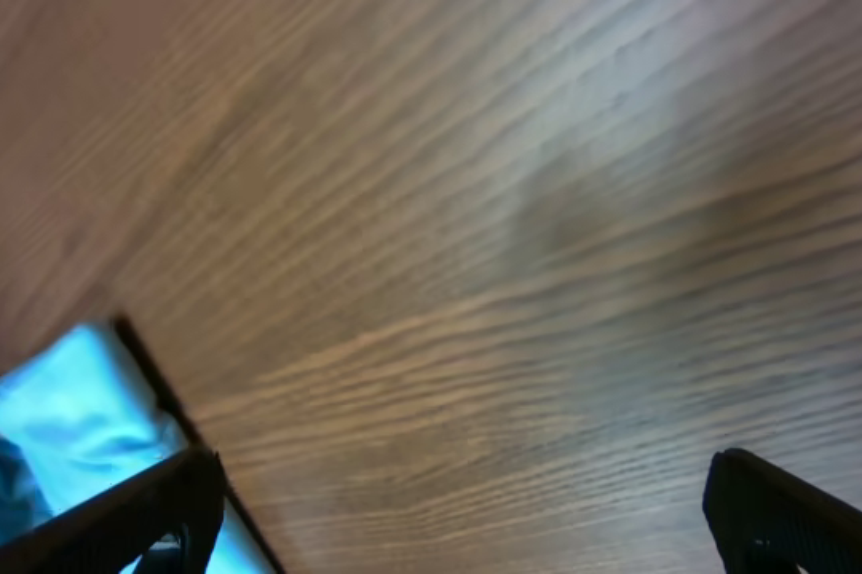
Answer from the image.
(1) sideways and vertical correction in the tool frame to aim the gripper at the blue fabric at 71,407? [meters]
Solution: left: 0.228, down: 0.116
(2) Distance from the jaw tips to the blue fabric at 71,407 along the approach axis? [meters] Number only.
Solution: 0.166
